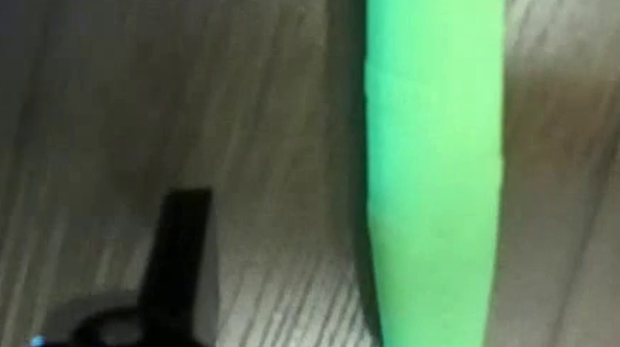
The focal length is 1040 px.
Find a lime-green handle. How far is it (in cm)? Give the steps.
Location: (434, 89)
Endpoints: (367, 111), (500, 112)
Apparent size = √((500 − 367)² + (112 − 111)²) = 133 px
Real size ≈ 2.0 cm
Distance = focal length × real size / apparent size = 1040 × 2.0 / 133 = 15.6 cm
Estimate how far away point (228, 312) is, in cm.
17.4
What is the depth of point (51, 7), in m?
0.157
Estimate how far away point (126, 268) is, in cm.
16.9
